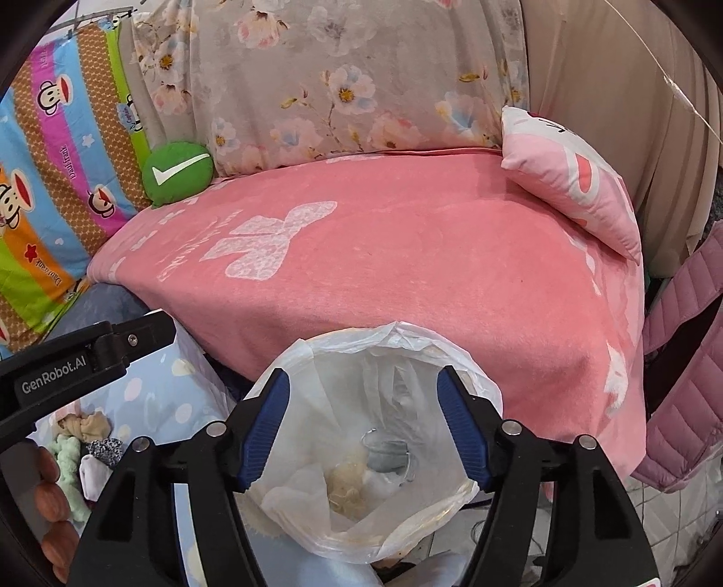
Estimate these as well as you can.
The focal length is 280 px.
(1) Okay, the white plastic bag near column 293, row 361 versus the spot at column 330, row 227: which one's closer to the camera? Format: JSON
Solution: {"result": "white plastic bag near column 293, row 361"}
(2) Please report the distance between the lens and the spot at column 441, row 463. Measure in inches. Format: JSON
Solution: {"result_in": 12.9}
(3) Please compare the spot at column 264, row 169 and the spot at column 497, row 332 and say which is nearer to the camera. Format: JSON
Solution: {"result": "spot at column 497, row 332"}
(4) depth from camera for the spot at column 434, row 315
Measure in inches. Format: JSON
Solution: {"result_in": 12.1}
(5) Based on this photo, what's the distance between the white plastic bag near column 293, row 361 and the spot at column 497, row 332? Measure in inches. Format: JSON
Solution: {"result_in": 9.1}
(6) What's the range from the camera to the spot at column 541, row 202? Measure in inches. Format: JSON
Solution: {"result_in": 18.8}
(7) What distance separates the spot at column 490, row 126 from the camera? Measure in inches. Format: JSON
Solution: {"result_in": 25.4}
